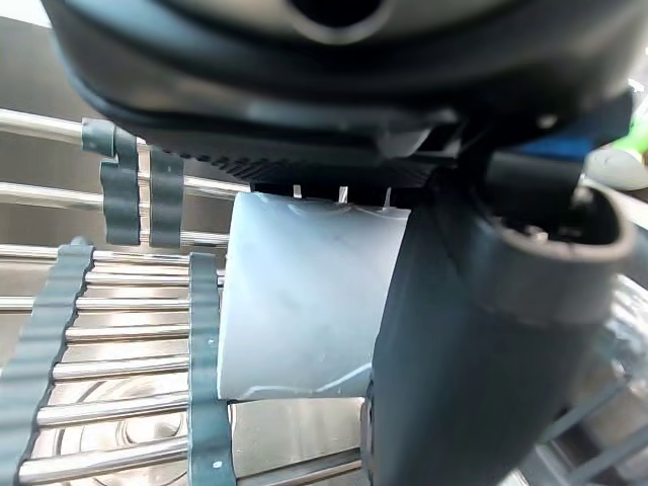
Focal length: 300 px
1. Depth estimate for the surface at column 625, row 387, please. Report lengths in centimeters. Leave out the unit.
12.5
2. Depth estimate for the surface at column 484, row 298, please. Report lengths in centimeters. Leave out the unit.
4.9
3. Depth estimate for the surface at column 231, row 246, please. Report lengths in centimeters. Leave out the unit.
8.1
4. Depth estimate for the surface at column 174, row 43, please. Report lengths in centimeters. Leave out the unit.
4.1
5. Depth estimate for the surface at column 345, row 278, please. Report lengths in centimeters. Leave out the unit.
8.0
6. Depth estimate for the surface at column 520, row 19, please. Report lengths in centimeters. Leave out the unit.
3.7
